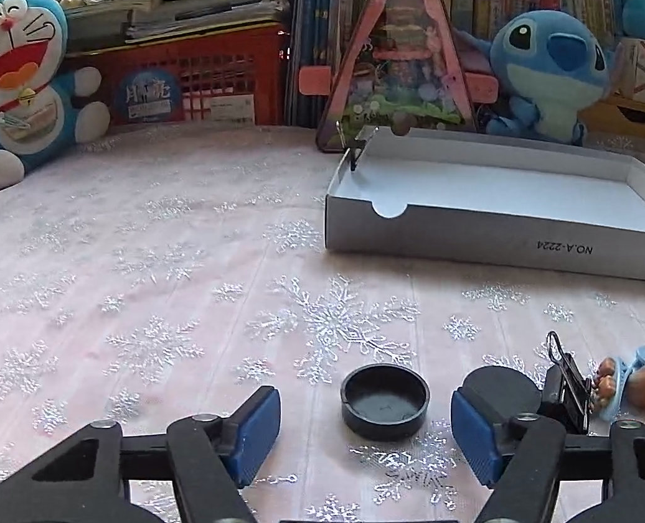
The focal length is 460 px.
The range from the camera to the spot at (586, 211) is 14.1 inches.
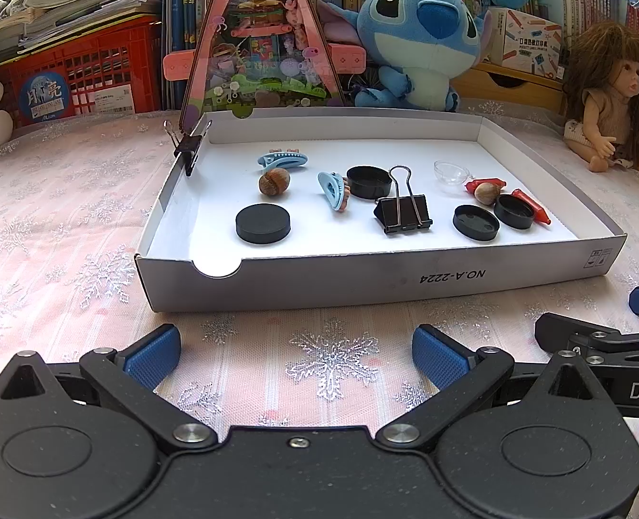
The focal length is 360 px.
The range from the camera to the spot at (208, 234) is 8.3 inches.
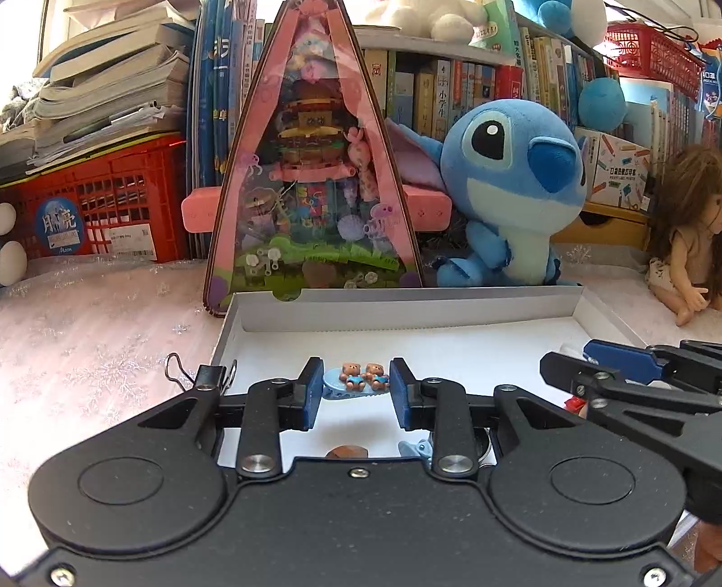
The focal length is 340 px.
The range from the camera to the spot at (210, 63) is 10.1 inches.
